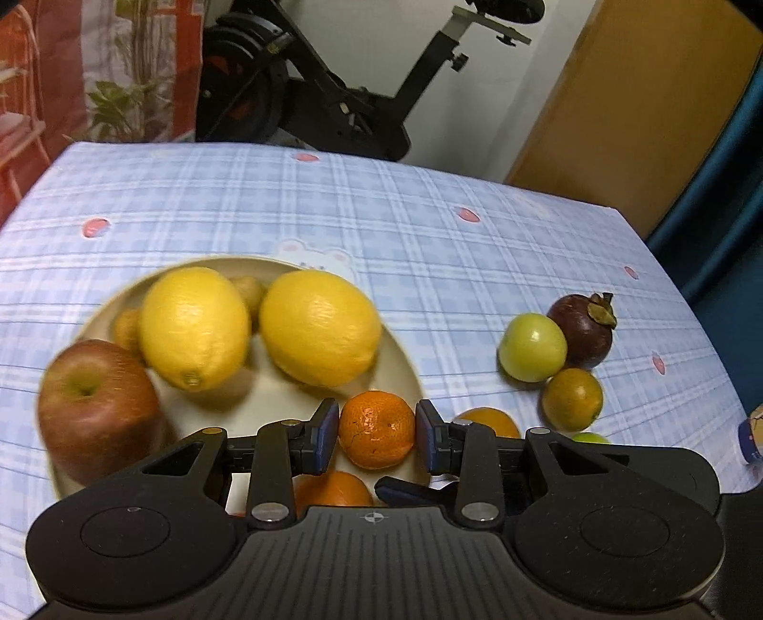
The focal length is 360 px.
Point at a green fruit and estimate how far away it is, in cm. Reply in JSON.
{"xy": [532, 347], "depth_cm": 20.9}
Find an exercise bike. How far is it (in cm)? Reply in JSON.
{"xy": [334, 96], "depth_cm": 67.6}
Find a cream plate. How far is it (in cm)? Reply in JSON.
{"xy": [406, 367], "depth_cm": 18.9}
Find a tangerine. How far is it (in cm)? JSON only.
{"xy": [377, 422], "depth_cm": 13.6}
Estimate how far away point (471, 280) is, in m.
0.286
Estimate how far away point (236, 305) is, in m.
0.153
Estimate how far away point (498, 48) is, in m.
0.813
